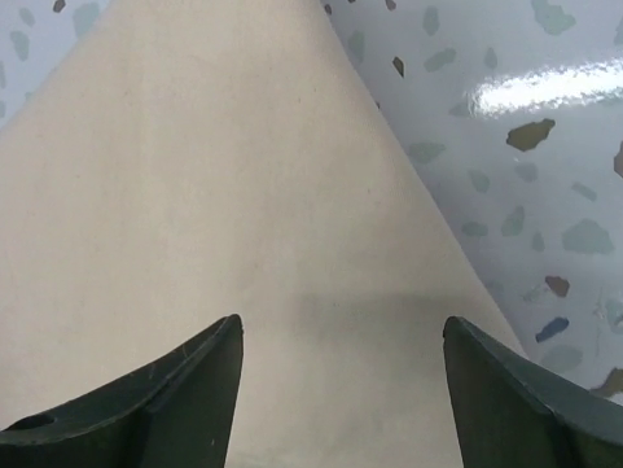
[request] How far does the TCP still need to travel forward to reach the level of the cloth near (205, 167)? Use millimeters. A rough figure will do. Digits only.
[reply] 71
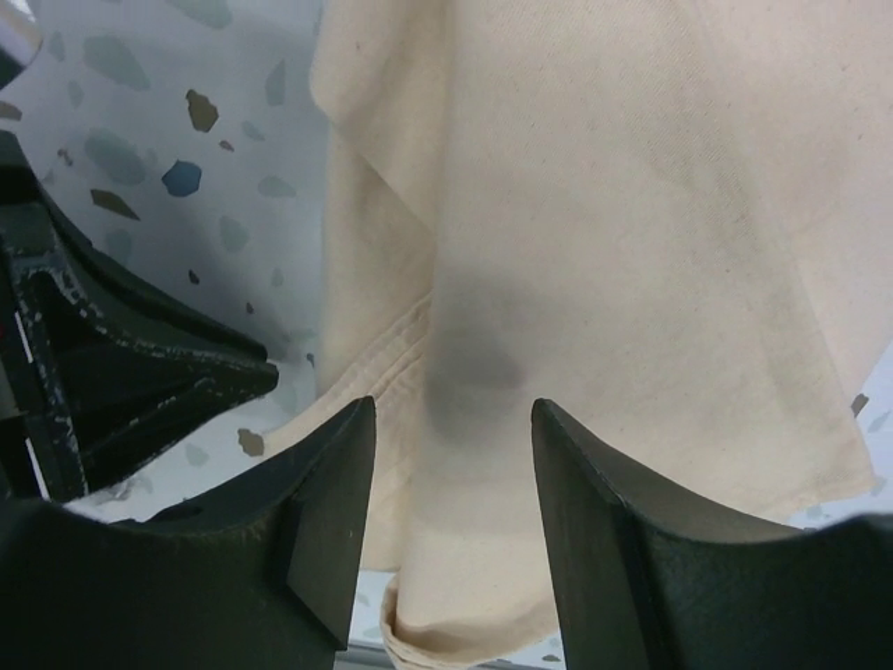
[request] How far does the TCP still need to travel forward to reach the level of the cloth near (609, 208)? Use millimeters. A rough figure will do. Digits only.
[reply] 32
